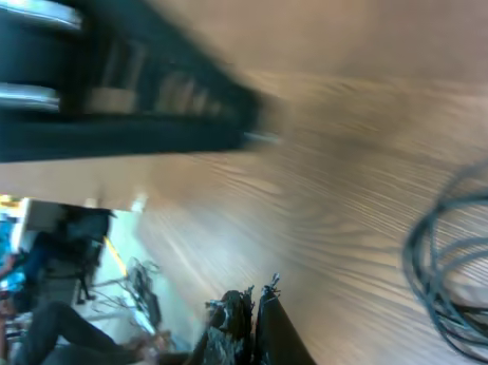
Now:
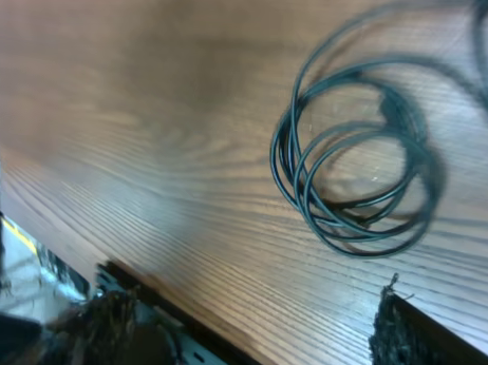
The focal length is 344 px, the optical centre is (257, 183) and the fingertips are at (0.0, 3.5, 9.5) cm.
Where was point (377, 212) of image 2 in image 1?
out of view
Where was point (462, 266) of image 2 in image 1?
out of view
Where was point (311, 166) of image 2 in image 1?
[442, 268]
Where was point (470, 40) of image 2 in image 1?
out of view
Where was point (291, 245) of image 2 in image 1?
[406, 333]
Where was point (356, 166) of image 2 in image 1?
[484, 276]
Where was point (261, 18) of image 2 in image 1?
[411, 136]
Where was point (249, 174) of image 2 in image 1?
[376, 259]
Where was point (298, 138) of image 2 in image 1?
[432, 241]
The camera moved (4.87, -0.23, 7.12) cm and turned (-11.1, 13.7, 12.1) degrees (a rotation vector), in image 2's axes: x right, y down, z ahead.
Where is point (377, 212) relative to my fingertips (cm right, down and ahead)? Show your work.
Same point in image 1: out of view, so can't triangulate
Depth ≈ 24.9 cm
Right of the camera = (x − centre x) × depth / focal length = (377 − 257) × 24.9 / 344 = 8.7 cm
Down from the camera = (y − centre y) × depth / focal length = (212 − 183) × 24.9 / 344 = 2.1 cm
Offset = (right, down, depth) − fingertips = (8.7, 2.1, 24.9) − (0.0, 3.5, 9.5) = (8.7, -1.4, 15.4) cm
Would the fingertips close on that exact spot? no
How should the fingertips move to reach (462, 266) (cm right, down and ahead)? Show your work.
Same point in image 1: out of view, so can't triangulate
Depth ≈ 22.2 cm
Right of the camera = (x − centre x) × depth / focal length = (462 − 257) × 22.2 / 344 = 13.2 cm
Down from the camera = (y − centre y) × depth / focal length = (266 − 183) × 22.2 / 344 = 5.4 cm
Offset = (right, down, depth) − fingertips = (13.2, 5.4, 22.2) − (0.0, 3.5, 9.5) = (13.2, 1.9, 12.7) cm
Would the fingertips close on that exact spot? no
